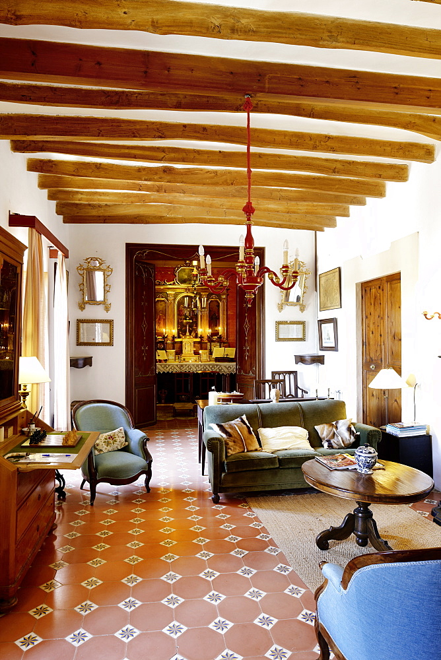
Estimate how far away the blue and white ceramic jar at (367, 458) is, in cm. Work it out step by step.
Edges: (366, 443), (365, 473)
Physical size ≈ 23.0 cm
Size in pixels = √((366 - 365)² + (473 - 443)²) = 30 px
Focal length ≈ 450 px
Distance from the camera = focal length × physical size / size in pixels = 450 × 23.0 / 30 = 345.0 cm
